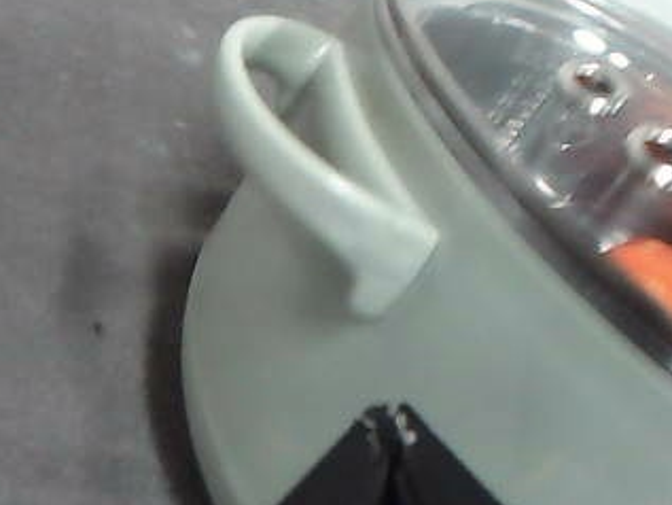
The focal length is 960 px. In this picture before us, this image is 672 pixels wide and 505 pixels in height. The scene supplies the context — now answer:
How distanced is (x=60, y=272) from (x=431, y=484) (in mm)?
231

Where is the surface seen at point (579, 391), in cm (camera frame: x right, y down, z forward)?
(4.5, 2.5, 17.4)

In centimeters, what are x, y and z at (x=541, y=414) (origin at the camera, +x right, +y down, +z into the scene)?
(3.9, 3.1, 17.9)

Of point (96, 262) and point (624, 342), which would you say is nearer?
point (624, 342)

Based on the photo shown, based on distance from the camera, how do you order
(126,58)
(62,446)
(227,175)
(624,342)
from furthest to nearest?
(126,58) → (227,175) → (62,446) → (624,342)

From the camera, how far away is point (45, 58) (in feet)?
1.304

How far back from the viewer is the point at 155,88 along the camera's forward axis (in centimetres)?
42.2

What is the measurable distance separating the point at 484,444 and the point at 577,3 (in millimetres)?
201

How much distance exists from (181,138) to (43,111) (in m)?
0.056

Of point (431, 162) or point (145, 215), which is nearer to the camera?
point (431, 162)

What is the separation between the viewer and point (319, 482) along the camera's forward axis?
0.105 metres

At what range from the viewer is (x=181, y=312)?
1.063 ft

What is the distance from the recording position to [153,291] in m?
0.326

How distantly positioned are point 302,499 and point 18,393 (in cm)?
18.8

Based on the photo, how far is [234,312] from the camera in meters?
0.247

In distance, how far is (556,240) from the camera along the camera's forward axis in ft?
0.574

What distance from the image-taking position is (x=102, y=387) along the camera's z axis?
285 mm

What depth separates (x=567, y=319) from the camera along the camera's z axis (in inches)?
6.81

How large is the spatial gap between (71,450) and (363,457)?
0.564 feet

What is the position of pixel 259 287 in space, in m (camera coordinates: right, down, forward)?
(-0.019, 0.009, 0.237)

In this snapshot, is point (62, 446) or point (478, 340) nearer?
point (478, 340)

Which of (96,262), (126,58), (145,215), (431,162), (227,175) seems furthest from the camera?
(126,58)

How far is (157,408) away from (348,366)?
0.101m
